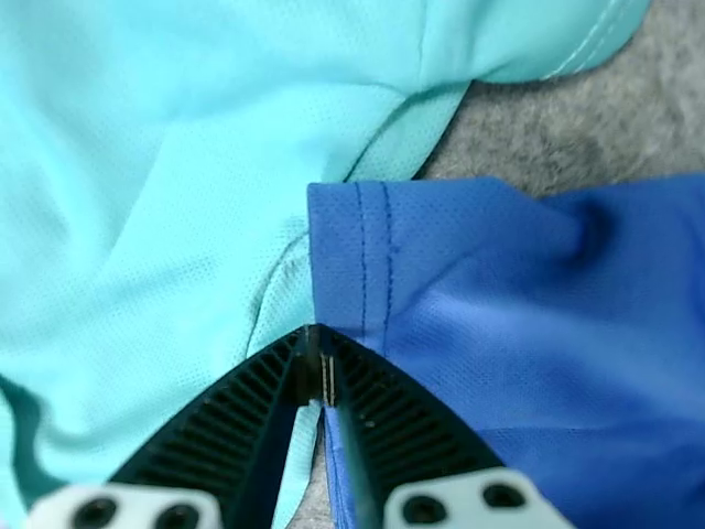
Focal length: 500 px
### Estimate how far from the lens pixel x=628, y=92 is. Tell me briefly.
About 12 cm from the camera.

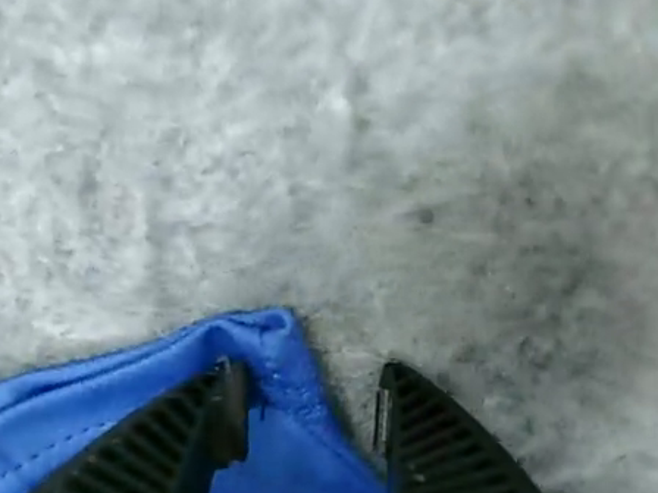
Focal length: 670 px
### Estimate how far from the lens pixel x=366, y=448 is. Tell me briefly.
About 12 cm from the camera.

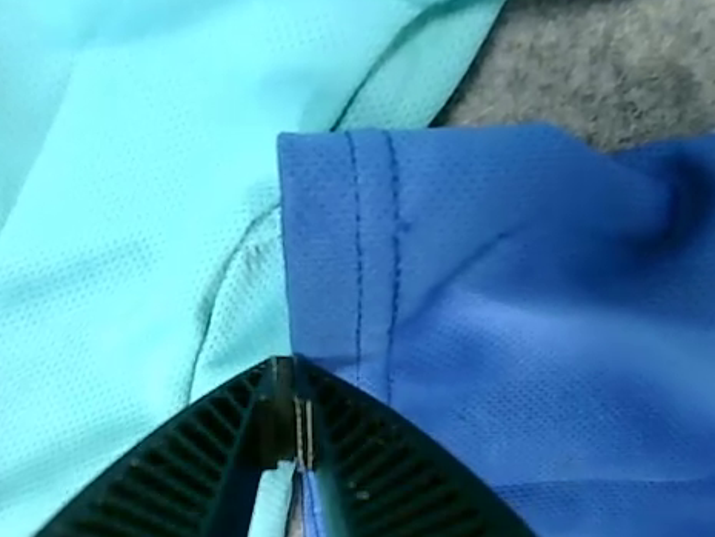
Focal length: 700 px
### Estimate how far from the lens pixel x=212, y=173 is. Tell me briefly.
About 12 cm from the camera.

